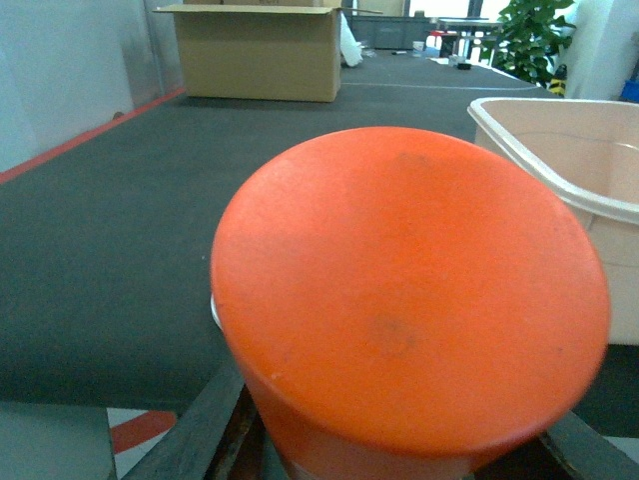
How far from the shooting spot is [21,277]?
0.428m

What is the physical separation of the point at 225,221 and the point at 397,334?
35mm

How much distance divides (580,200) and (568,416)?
0.749 feet

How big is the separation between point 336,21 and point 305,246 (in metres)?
1.217

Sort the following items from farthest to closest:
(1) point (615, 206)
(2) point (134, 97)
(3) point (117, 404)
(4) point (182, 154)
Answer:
(2) point (134, 97), (4) point (182, 154), (3) point (117, 404), (1) point (615, 206)

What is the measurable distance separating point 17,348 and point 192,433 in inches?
15.32

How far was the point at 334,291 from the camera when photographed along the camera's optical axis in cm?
6.1

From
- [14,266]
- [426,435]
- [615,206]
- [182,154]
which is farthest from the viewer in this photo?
[182,154]

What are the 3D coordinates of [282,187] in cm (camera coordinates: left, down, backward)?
(0.8, -1.1, -7.2)

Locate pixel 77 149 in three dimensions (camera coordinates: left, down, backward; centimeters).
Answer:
(49.6, -19.9, -79.2)

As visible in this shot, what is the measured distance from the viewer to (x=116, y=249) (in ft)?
1.567

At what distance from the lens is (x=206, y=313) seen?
38.7cm

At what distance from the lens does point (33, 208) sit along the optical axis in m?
0.571

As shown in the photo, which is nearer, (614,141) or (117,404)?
(117,404)

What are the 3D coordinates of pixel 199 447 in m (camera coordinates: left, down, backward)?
(0.020, 0.032, -0.064)

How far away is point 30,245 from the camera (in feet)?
1.589

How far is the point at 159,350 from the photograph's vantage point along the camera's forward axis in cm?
35.5

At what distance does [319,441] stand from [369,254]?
0.094 feet

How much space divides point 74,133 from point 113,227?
1.683 ft

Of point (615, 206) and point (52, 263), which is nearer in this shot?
point (615, 206)

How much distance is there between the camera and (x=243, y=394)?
74 millimetres

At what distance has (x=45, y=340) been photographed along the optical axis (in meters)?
0.361

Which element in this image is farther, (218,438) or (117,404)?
(117,404)
